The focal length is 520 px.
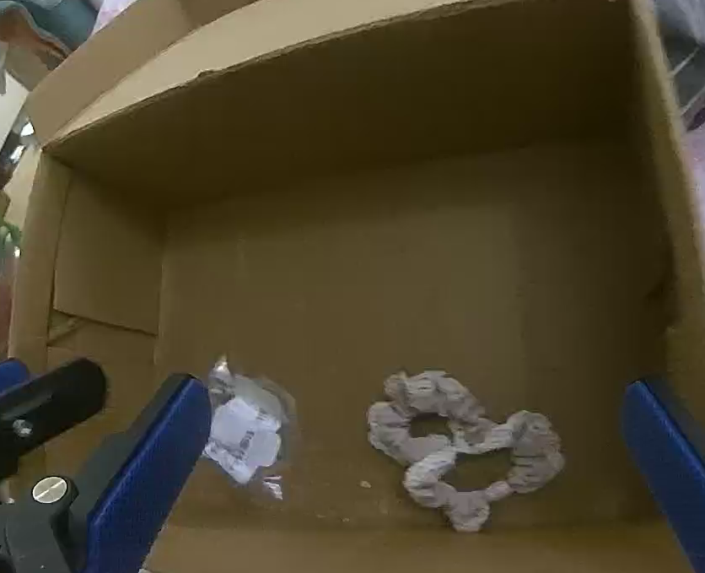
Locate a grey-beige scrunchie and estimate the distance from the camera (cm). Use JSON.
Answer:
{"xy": [467, 449], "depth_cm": 20.0}

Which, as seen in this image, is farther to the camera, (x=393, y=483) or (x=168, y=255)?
(x=168, y=255)

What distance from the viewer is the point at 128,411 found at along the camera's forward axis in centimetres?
27.6

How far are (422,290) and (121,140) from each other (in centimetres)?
15.9

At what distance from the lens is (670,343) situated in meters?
0.150

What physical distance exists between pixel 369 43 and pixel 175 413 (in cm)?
12.8

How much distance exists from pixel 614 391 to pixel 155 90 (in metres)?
0.226

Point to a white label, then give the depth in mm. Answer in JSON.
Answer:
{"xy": [244, 432], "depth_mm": 248}

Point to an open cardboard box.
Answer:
(678, 242)

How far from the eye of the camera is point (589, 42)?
0.478 feet

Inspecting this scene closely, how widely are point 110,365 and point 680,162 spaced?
0.925 ft

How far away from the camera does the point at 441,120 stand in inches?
8.13

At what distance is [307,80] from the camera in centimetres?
18.1

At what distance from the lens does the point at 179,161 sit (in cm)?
24.7

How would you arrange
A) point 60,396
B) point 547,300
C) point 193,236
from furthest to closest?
point 193,236 → point 547,300 → point 60,396

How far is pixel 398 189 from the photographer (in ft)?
0.823

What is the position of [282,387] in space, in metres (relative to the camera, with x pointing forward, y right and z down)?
(0.254, -0.035, 0.050)

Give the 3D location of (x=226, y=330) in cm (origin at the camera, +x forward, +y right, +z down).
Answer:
(27.9, -6.9, 2.5)

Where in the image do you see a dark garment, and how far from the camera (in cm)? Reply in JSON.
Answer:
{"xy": [699, 56], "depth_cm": 17.2}

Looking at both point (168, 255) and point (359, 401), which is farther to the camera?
point (168, 255)

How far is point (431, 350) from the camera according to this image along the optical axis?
22.6 centimetres
